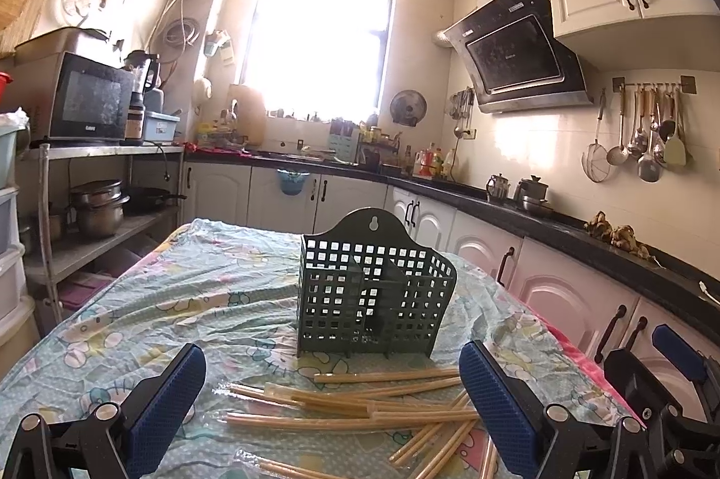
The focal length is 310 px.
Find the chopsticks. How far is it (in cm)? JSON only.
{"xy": [379, 417], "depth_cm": 24.2}
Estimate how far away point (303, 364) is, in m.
0.330
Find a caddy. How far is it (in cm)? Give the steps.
Pixel: (372, 290)
Endpoints: (373, 353), (381, 209)
Apparent size = √((381 − 373)² + (353 − 209)²) = 144 px
Physical size ≈ 17.6 cm
Distance from the camera = focal length × physical size / apparent size = 310 × 17.6 / 144 = 37.9 cm
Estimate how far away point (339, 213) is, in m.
1.871
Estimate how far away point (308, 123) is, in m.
2.193
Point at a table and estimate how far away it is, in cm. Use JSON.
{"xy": [136, 316], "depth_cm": 34.5}
